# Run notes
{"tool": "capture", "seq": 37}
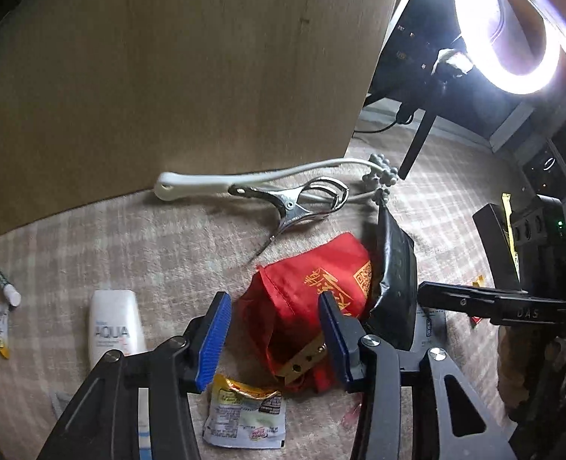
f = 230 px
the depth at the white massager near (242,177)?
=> 19.0 centimeters
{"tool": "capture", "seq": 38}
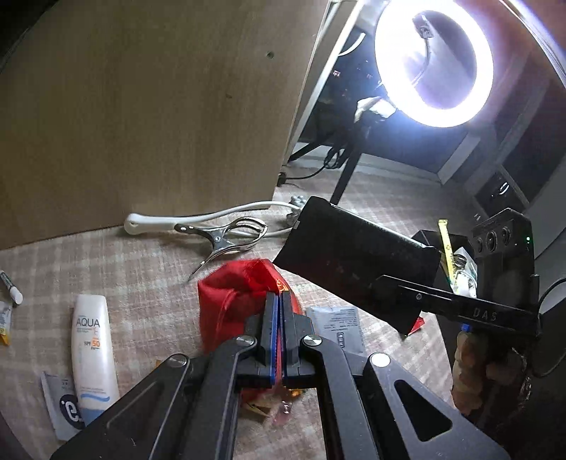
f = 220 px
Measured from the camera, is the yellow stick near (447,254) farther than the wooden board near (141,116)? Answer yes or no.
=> yes
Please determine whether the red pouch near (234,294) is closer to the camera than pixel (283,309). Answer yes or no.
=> no
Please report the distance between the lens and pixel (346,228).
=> 18.7 centimeters
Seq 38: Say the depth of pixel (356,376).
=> 6.1 centimeters
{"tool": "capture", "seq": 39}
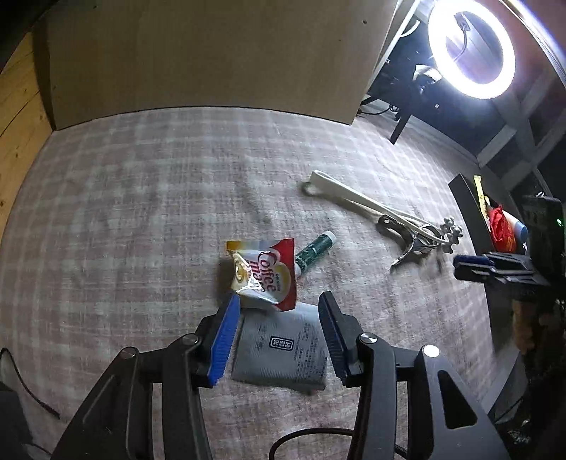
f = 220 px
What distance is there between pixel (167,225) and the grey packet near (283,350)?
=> 14.5 centimeters
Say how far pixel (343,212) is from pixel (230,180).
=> 13.1 centimeters
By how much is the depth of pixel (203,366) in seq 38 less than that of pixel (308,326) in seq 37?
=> 6.2 centimeters
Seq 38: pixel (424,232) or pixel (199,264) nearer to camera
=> pixel (199,264)
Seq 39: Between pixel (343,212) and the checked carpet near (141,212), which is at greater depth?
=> pixel (343,212)
